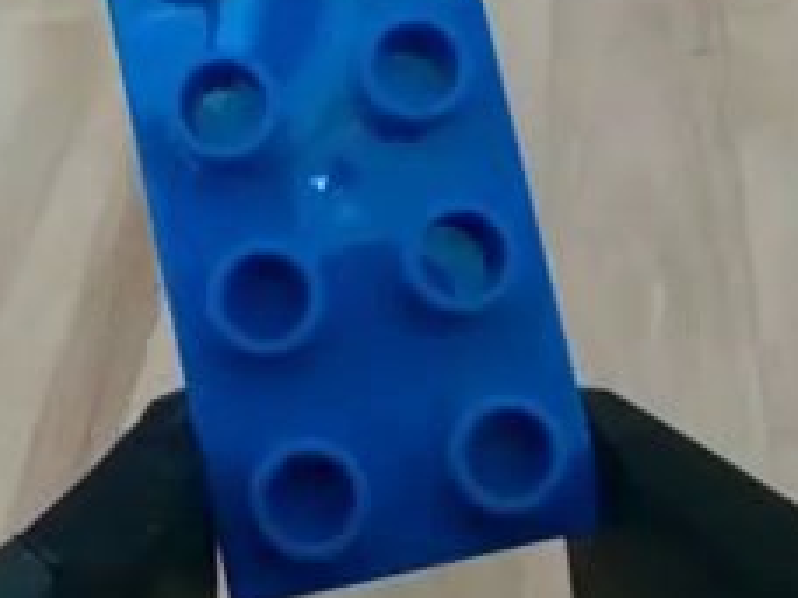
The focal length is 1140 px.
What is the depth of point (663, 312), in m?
0.248
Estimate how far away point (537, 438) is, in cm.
9.2
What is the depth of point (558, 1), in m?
0.330
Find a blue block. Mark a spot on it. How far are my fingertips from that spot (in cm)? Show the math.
Where the fingertips would meet: at (375, 441), depth ≈ 10.9 cm
Blue block: at (386, 414), depth ≈ 9.4 cm
Forward = object depth - fingertip depth = 9.4 - 10.9 = -1.5 cm
Right of the fingertips ≈ -0.1 cm
Down from the fingertips ≈ -0.5 cm
Distance = √(forward² + right² + down²) = √((-1.5)² + (-0.1)² + (-0.5)²) = 1.6 cm
